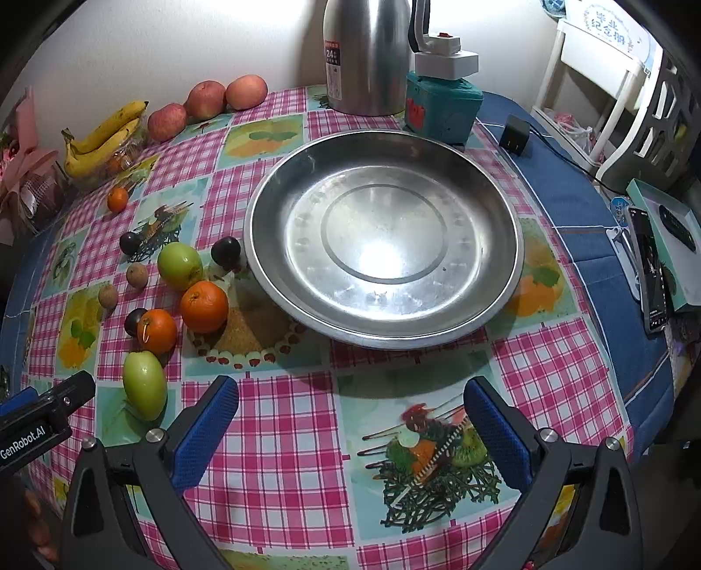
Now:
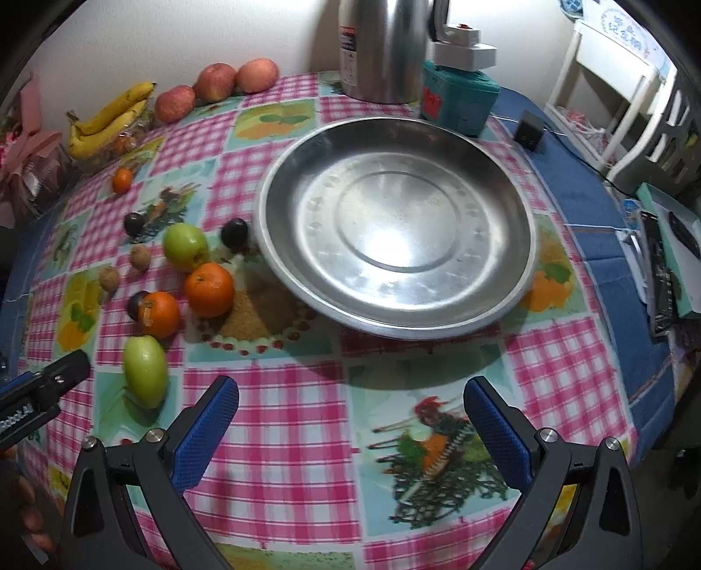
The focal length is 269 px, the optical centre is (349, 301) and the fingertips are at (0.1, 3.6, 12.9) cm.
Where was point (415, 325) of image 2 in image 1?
[401, 335]
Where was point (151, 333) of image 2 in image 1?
[150, 349]
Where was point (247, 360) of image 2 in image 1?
[241, 373]
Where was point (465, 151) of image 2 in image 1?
[449, 160]
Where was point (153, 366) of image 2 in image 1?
[152, 380]
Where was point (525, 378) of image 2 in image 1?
[514, 382]
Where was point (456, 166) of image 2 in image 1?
[441, 176]
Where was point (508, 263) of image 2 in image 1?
[494, 269]
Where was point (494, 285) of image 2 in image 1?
[480, 291]
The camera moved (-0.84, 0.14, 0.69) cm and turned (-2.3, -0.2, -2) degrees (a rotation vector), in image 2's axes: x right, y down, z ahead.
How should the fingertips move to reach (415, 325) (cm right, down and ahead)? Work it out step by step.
Same point in image 1: (401, 335)
Lens distortion: too large to triangulate
Depth by eye ≈ 16.0 cm
Right of the camera = (x − centre x) × depth ÷ focal length = (415 − 349) × 16.0 ÷ 269 = 3.9 cm
Down from the camera = (y − centre y) × depth ÷ focal length = (325 − 301) × 16.0 ÷ 269 = 1.4 cm
From the fingertips = (right, down, depth) − fingertips = (3.9, 1.4, 16.0) − (0.1, 3.6, 12.9) = (3.8, -2.2, 3.1) cm
Is that point where the fingertips would close? no
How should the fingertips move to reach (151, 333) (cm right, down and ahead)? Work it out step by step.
Same point in image 1: (150, 349)
Lens distortion: too large to triangulate
Depth by eye ≈ 16.1 cm
Right of the camera ≈ -14.8 cm
Down from the camera ≈ 2.4 cm
From the fingertips = (right, down, depth) − fingertips = (-14.8, 2.4, 16.1) − (0.1, 3.6, 12.9) = (-14.9, -1.2, 3.2) cm
Is that point where the fingertips would close? no
